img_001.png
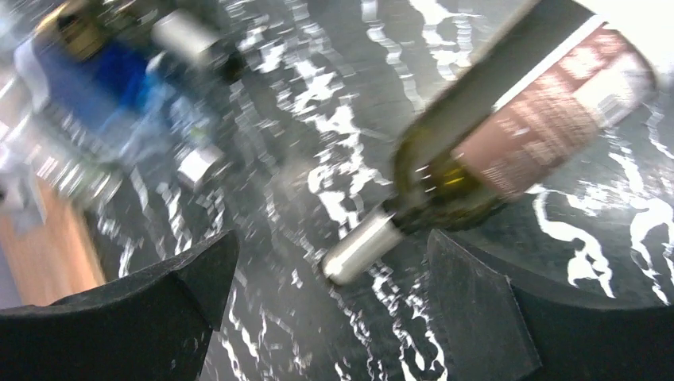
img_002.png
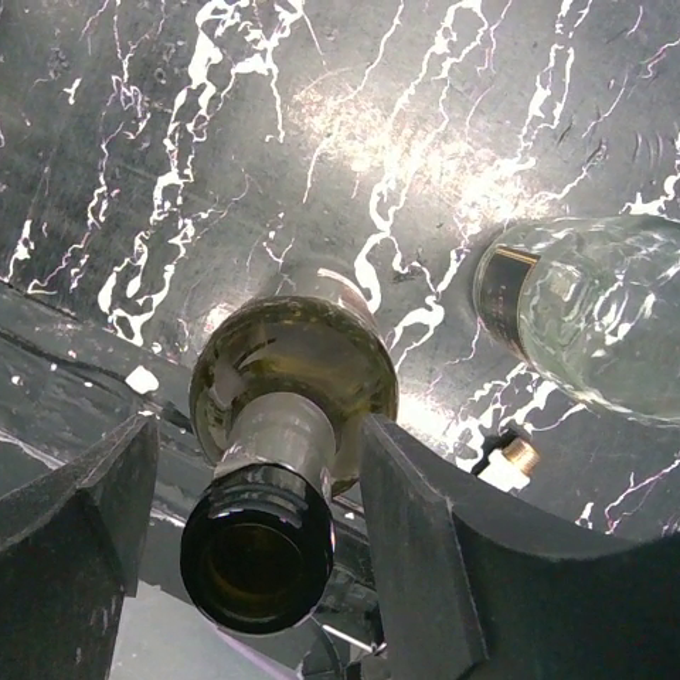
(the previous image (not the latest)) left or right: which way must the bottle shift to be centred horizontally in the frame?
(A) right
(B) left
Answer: B
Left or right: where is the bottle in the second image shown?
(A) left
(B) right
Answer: B
